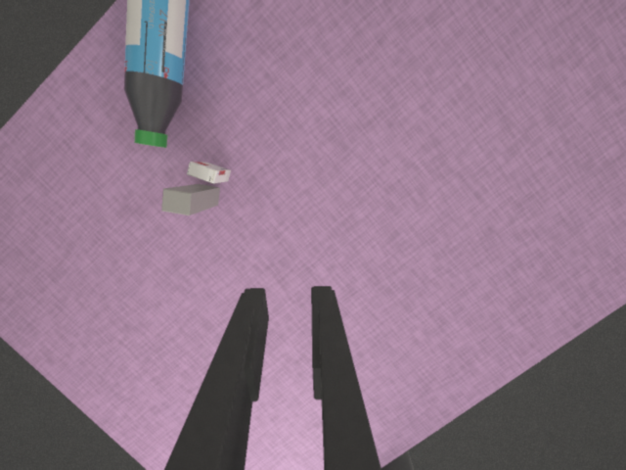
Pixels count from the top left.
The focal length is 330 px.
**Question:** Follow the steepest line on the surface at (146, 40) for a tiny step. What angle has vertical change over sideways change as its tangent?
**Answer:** 7 degrees

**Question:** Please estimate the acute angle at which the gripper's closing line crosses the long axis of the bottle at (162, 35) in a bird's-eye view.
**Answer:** 79 degrees

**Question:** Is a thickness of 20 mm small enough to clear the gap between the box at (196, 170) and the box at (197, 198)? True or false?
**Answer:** false

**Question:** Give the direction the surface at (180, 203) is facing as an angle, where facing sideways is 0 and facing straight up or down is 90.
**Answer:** 90 degrees

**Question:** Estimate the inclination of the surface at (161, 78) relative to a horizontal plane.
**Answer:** 41 degrees

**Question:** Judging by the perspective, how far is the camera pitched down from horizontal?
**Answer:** 78 degrees

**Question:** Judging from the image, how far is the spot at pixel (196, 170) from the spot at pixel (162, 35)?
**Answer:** 121 mm

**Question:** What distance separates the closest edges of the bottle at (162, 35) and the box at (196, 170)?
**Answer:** 36 mm

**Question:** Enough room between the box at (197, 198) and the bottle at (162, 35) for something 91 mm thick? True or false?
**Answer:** false

